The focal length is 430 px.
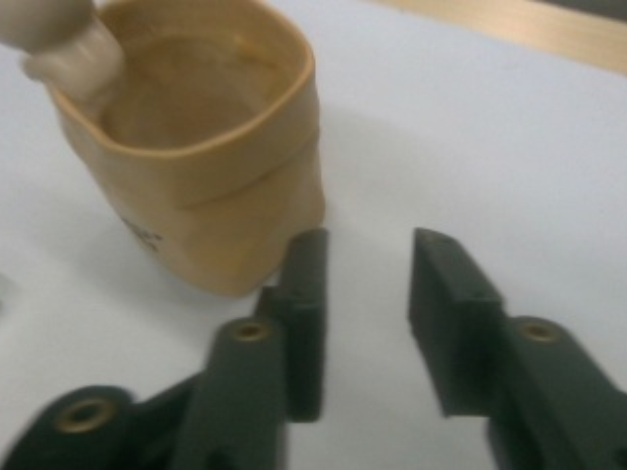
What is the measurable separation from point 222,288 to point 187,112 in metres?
0.066

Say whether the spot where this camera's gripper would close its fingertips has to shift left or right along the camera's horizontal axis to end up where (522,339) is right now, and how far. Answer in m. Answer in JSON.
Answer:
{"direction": "right", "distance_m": 0.019}

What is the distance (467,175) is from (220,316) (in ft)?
0.401

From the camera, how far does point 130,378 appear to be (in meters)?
0.145

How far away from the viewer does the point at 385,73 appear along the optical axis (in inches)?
9.12

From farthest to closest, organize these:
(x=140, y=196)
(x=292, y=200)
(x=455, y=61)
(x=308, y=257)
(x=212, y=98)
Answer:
(x=455, y=61), (x=212, y=98), (x=292, y=200), (x=140, y=196), (x=308, y=257)

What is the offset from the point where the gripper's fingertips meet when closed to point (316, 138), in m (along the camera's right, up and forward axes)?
(-0.013, 0.036, 0.019)

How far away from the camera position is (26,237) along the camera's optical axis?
0.180m

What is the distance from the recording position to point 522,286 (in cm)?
15.8

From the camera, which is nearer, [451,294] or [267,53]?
[451,294]

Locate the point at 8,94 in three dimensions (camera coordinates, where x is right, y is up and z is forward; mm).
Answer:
(-161, 74, 232)

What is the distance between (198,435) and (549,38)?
0.331m

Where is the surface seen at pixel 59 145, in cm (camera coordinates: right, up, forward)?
(-12.2, 4.3, 20.9)

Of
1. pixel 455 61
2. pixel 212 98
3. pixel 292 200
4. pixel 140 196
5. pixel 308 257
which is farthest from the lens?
pixel 455 61

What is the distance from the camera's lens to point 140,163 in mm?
99

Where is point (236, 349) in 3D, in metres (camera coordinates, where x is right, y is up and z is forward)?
(-0.012, -0.018, 0.068)

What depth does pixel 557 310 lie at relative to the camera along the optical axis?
0.499ft

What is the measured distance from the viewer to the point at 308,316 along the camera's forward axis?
0.075m

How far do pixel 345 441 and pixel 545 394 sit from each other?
9.1 centimetres

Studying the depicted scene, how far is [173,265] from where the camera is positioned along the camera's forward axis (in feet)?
0.483

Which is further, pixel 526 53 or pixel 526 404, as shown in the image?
pixel 526 53

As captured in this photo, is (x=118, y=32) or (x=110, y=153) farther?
(x=118, y=32)

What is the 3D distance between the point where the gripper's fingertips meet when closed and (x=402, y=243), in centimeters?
6.3

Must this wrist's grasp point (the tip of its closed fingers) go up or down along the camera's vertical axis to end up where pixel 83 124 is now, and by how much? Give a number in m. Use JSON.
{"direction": "up", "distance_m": 0.033}

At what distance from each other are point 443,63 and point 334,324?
0.166 metres

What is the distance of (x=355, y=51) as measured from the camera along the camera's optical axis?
0.801ft
